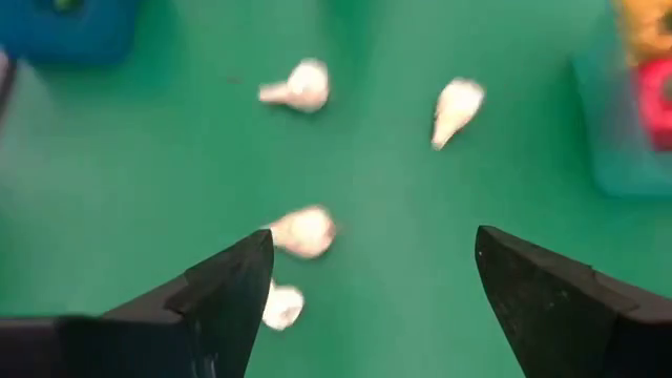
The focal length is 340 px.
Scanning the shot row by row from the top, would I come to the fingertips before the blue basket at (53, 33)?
No.

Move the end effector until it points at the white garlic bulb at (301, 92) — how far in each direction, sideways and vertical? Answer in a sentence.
Depth aside, aligning with the white garlic bulb at (301, 92) needs a move of 1.7 inches left and 1.1 inches up.

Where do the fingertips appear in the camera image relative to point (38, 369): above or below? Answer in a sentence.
The fingertips appear above point (38, 369) in the camera image.

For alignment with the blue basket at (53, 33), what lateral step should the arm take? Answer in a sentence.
The side offset from the fingertips to the blue basket at (53, 33) works out to 11.1 inches left.

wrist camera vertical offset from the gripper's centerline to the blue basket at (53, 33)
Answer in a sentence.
In the gripper's frame, the blue basket at (53, 33) sits relative to its pointing line, up or down, at 3.2 inches up.

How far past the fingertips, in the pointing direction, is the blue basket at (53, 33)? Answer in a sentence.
The approach-axis offset between the TCP and the blue basket at (53, 33) is 10.1 inches.

